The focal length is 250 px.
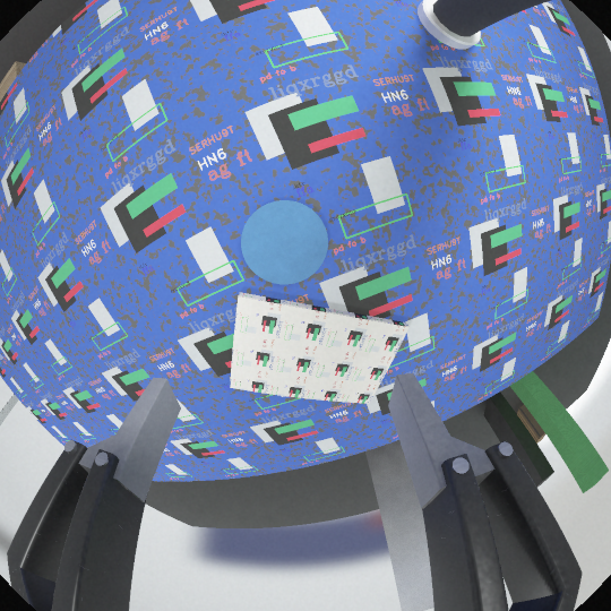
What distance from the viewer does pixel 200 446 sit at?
1.523 feet

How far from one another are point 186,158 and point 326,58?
19.4 cm

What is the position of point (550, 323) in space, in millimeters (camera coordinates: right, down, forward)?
(552, 38, 376)

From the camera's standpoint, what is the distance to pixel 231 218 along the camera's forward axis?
26.3 centimetres

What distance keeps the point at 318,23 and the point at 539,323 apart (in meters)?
0.636

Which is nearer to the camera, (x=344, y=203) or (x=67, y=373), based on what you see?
(x=344, y=203)

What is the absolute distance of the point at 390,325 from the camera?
1.080ft

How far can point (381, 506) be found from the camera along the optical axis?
1238 millimetres

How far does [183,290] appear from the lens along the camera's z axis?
298mm

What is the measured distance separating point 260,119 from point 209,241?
15.1 cm

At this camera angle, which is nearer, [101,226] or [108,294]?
[101,226]

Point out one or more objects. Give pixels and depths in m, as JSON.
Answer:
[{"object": "coaster", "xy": [284, 242], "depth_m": 0.277}, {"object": "book", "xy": [310, 350], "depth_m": 0.339}]

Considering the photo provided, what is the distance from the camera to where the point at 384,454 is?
62.16 inches

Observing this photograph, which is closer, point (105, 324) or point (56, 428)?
point (105, 324)

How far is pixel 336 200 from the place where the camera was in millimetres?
262

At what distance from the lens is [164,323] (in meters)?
0.318

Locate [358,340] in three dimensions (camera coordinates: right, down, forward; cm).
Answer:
(7.2, 4.7, 33.6)

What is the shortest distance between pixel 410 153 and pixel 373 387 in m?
0.341
